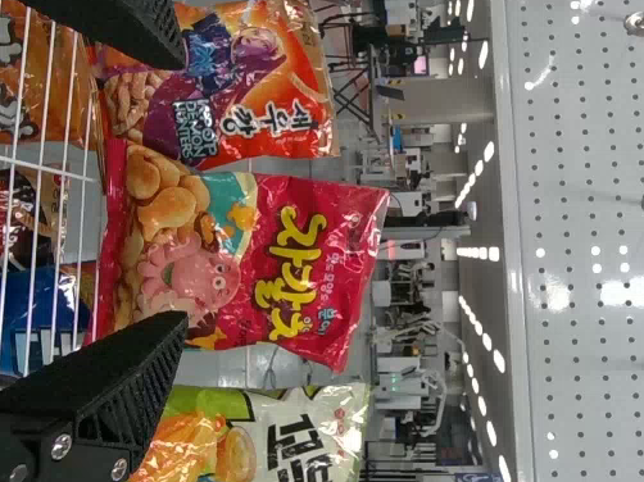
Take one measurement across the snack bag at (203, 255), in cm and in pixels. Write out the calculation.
True size ≈ 22.1 cm
Edge pixels: (106, 237), (364, 285)
Apparent size = √((364 − 106)² + (285 − 237)²) = 262 px
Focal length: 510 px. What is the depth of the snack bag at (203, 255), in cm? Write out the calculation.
Depth = focal length × true size / apparent size = 510 × 22.1 / 262 = 43.0 cm
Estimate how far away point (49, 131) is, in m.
0.513
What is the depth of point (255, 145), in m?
0.455
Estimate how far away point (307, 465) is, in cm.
42.7
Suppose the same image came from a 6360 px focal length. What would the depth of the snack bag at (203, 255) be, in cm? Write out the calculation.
Depth = focal length × true size / apparent size = 6360 × 22.1 / 262 = 536.5 cm
